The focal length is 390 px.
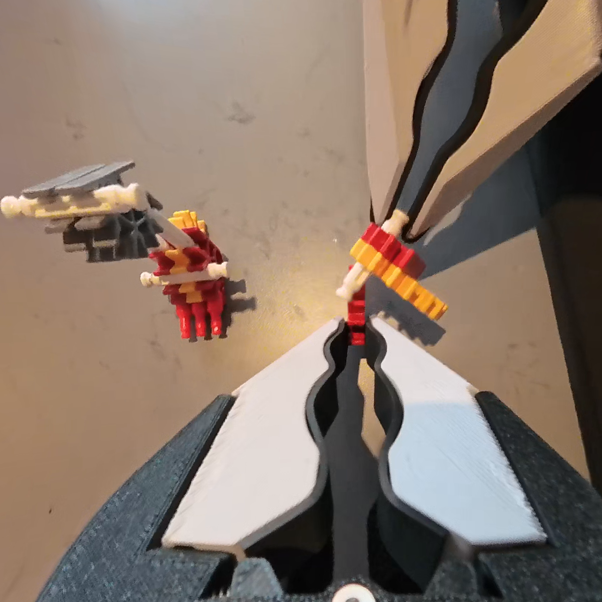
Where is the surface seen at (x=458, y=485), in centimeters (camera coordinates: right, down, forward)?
(2.9, 3.5, 6.3)

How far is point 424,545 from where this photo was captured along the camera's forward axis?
5.9cm

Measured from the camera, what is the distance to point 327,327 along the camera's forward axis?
4.86 inches

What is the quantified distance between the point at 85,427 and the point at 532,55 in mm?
197

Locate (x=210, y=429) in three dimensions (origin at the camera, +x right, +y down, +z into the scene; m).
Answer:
(-0.019, 0.030, 0.085)

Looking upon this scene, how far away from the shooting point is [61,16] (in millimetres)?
223

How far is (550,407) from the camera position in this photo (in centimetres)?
13.3

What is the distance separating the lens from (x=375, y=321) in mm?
126

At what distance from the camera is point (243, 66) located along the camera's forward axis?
0.20 meters

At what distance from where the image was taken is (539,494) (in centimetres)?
5.9

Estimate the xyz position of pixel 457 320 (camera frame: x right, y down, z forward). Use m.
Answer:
(0.065, 0.010, 0.150)

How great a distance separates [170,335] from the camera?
0.565ft

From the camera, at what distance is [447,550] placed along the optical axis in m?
0.06

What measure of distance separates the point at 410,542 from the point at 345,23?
211mm
